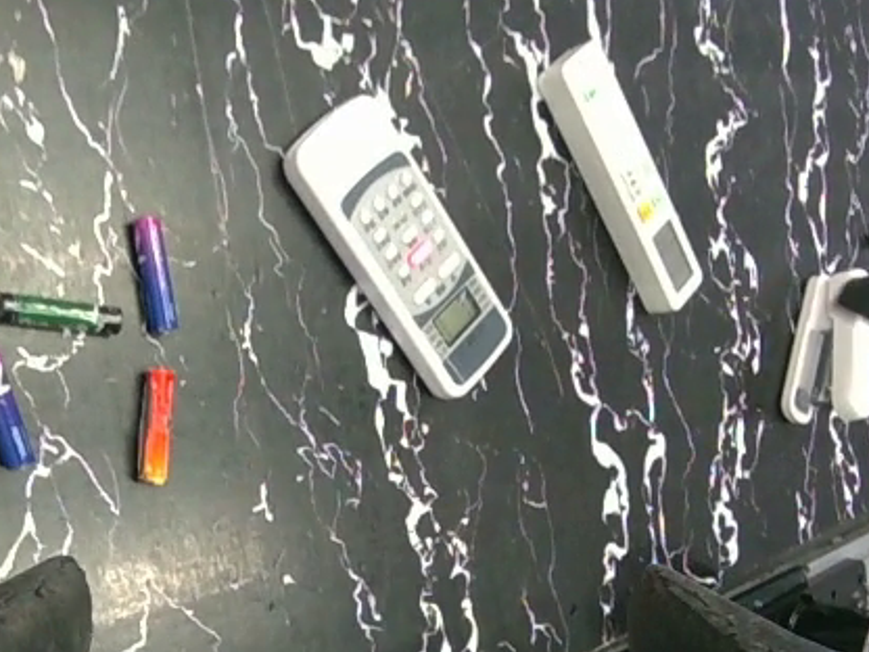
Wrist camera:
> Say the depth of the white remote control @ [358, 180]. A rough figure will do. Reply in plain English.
Maybe 38 centimetres.
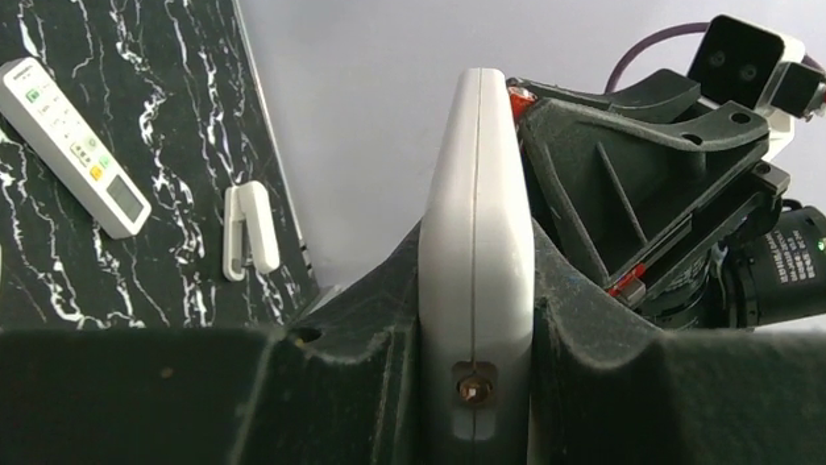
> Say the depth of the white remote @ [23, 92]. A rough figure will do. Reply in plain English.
Maybe 38 centimetres.
